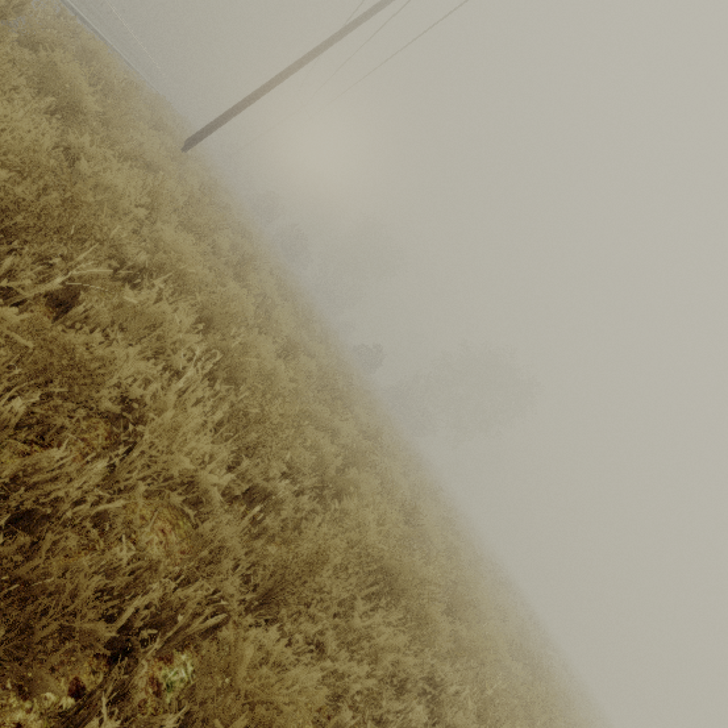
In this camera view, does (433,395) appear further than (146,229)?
Yes

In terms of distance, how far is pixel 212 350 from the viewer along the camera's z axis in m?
3.65

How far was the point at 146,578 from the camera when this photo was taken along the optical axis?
5.55 ft

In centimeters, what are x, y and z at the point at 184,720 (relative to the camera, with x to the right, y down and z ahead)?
(-72, 144, 164)

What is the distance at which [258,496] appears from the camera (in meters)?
3.44

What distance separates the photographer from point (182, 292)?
450 cm

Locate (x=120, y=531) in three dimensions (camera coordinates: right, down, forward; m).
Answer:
(-1.16, 0.80, 1.97)

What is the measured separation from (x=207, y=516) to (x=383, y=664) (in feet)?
4.79

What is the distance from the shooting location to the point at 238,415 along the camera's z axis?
331cm

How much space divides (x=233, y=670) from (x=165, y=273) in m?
3.77

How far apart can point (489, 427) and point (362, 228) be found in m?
31.1

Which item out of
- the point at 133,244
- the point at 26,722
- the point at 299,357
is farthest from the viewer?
the point at 299,357

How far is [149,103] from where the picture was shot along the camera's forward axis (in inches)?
514

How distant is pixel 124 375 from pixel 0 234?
1.06 m

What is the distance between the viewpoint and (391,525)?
4.57m

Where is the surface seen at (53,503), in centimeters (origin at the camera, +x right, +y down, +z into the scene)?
(-116, 52, 155)

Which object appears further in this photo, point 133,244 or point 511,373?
point 511,373

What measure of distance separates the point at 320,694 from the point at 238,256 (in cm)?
913

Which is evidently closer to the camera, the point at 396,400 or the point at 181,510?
the point at 181,510

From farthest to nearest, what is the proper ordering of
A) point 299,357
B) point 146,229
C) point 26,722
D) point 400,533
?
point 299,357 > point 400,533 > point 146,229 > point 26,722
